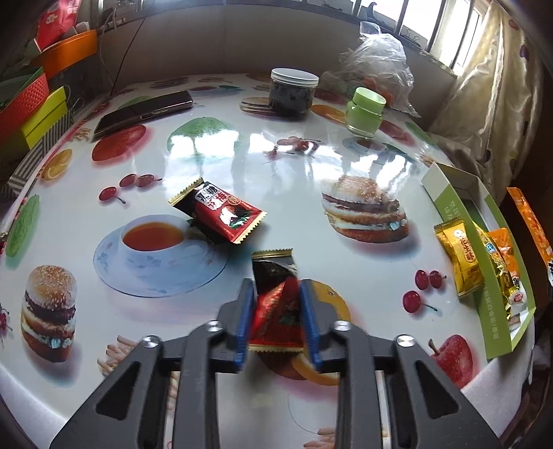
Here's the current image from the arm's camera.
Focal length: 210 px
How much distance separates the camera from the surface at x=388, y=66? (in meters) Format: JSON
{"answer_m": 0.297}
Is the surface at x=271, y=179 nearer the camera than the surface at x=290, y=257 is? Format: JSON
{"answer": false}
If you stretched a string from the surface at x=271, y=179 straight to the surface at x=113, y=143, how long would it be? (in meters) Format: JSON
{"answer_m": 0.218}
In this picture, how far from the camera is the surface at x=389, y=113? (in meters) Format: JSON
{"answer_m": 0.377}
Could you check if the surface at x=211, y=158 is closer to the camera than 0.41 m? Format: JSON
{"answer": true}
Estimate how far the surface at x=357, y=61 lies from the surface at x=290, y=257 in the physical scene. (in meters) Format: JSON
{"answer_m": 0.452}
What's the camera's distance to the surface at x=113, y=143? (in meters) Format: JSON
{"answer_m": 0.199}
